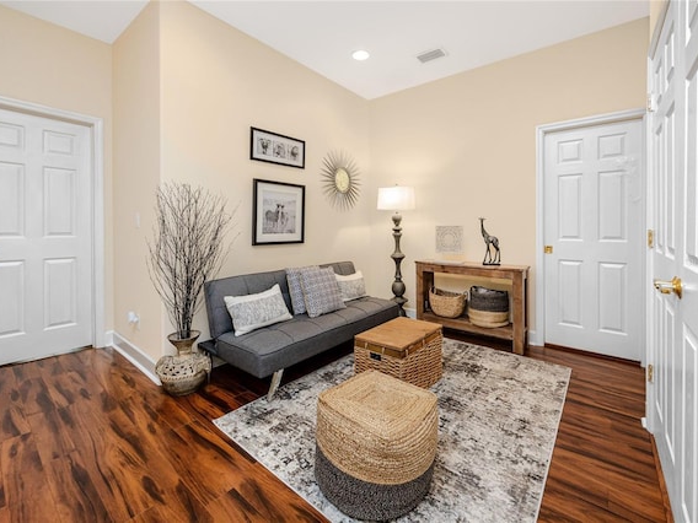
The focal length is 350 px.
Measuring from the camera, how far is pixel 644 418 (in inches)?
82.4

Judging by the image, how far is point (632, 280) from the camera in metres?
3.03

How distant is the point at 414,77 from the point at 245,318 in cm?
318

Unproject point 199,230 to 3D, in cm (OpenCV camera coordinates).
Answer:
(-118, -25, 269)

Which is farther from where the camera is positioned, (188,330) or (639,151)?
(639,151)

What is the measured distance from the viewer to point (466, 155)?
12.4ft

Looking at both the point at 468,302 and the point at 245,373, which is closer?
the point at 245,373

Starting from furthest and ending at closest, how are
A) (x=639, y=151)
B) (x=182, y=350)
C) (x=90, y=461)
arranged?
(x=639, y=151), (x=182, y=350), (x=90, y=461)

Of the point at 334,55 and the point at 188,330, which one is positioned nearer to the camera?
the point at 188,330

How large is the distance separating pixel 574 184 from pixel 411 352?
2.32 m

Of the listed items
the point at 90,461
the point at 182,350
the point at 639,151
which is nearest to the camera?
the point at 90,461

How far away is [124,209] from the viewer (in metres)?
2.97

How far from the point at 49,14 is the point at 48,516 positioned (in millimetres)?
3458

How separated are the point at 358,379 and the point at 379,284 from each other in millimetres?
2857

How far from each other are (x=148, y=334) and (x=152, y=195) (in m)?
1.09

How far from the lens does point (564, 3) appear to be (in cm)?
268

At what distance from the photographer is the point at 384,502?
1.33 metres

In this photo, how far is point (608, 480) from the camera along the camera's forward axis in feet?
5.23

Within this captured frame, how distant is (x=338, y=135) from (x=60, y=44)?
2.61 meters

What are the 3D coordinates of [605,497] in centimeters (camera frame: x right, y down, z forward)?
(107, 99, 149)

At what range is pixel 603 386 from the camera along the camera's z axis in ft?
8.39

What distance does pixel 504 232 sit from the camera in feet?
11.7

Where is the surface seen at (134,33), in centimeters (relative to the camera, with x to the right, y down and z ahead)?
(-175, -185, 276)
